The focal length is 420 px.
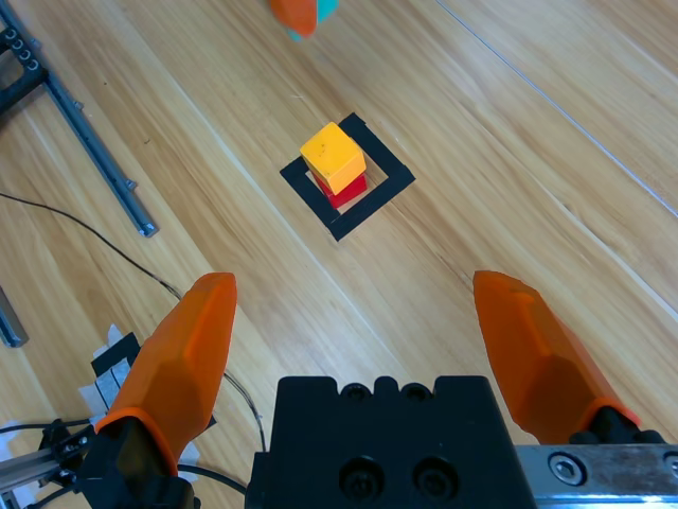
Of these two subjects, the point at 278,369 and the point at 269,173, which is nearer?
the point at 278,369

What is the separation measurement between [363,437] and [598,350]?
1.236 ft

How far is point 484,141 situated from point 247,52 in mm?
290

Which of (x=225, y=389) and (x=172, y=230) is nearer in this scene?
(x=225, y=389)

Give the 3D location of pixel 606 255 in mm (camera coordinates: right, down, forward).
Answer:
(249, -8, 382)

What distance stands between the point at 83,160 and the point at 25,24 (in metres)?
0.224

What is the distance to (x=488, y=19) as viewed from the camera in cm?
44.5

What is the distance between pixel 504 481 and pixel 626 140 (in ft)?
1.467

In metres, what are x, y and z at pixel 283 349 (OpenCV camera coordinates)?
(-0.055, 0.085, 0.411)

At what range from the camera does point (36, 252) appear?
472mm

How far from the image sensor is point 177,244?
17.68 inches

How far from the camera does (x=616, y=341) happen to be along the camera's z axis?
367 mm

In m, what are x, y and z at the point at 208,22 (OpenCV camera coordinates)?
(-0.159, -0.292, 0.499)

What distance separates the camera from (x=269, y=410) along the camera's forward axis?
1.316 feet

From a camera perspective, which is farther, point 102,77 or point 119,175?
point 102,77

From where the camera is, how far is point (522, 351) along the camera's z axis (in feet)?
0.366

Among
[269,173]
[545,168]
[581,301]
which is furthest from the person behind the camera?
[269,173]

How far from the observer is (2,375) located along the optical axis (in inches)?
17.68

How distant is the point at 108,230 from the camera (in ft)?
1.524

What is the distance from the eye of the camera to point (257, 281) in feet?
1.403

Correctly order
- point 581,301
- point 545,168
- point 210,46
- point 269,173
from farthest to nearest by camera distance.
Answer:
point 210,46 > point 269,173 > point 545,168 > point 581,301

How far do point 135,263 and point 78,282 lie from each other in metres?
0.071

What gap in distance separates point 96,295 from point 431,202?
37.3cm
